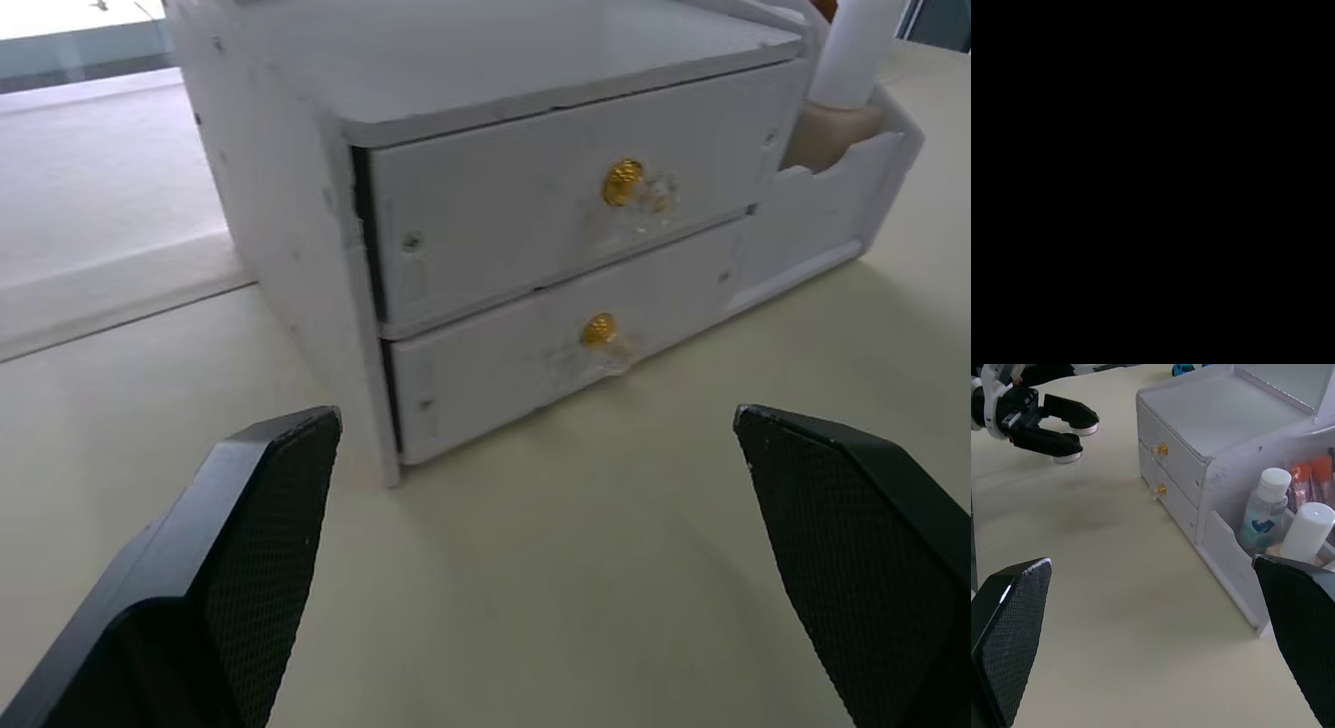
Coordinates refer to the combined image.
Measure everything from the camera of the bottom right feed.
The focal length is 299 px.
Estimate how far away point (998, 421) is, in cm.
34.5
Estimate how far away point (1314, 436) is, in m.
0.303
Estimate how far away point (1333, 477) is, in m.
0.305
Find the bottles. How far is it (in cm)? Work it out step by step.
Pixel: (1265, 512)
Endpoints: (1247, 505), (1285, 516)
Size in pixels = sqrt((1285 - 1247)^2 + (516 - 505)^2) = 40 px
Physical size ≈ 3.3 cm
Depth = focal length * physical size / size in pixels = 299 * 3.3 / 40 = 24.7 cm
